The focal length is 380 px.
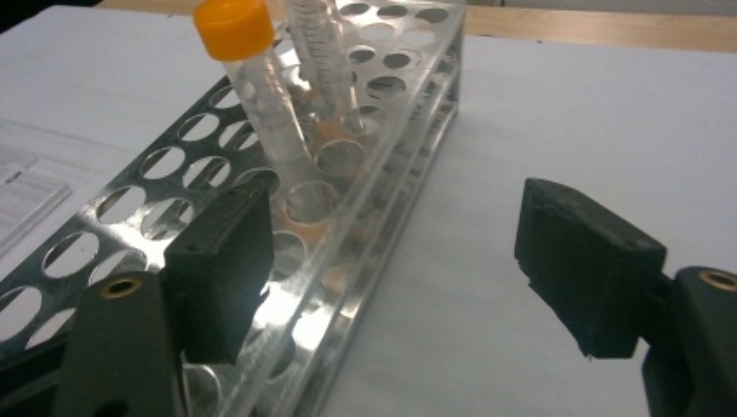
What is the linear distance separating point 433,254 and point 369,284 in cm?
4.2

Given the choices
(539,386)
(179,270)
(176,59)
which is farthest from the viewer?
(176,59)

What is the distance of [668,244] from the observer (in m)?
0.189

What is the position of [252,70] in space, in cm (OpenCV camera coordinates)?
(-3.5, -4.2, 11.5)

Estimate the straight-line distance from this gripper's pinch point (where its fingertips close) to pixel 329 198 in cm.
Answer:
3.1

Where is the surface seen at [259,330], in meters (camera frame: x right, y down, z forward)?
(-0.030, 0.034, 0.106)

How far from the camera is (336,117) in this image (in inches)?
6.26

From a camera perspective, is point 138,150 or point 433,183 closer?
point 433,183

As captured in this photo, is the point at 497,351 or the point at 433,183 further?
the point at 433,183

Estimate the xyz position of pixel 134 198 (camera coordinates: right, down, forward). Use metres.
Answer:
(-0.090, -0.004, 0.145)

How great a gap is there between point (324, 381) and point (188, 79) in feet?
0.993

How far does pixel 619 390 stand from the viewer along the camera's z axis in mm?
151

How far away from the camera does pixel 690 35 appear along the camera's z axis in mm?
322

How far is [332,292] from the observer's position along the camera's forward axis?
14.5 centimetres

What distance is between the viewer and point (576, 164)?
229 mm

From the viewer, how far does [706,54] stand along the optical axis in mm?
279

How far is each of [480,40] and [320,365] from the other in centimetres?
29.8

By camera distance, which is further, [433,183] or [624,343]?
[433,183]

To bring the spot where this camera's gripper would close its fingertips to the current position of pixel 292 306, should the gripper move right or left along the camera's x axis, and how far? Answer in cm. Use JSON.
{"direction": "left", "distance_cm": 3.1}

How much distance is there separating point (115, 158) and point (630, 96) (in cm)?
37.5

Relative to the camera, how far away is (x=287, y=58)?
194mm

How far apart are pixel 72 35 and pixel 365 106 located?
459 mm

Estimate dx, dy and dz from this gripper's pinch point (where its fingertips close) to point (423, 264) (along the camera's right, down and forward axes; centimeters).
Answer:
(2.0, 2.3, 8.4)

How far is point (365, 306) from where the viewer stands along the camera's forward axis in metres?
0.185

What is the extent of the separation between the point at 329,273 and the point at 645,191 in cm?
18.5

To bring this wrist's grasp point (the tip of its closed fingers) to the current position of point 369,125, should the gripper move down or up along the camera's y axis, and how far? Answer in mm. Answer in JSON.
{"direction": "up", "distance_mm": 40}

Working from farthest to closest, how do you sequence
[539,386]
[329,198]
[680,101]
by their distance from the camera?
[680,101] → [539,386] → [329,198]
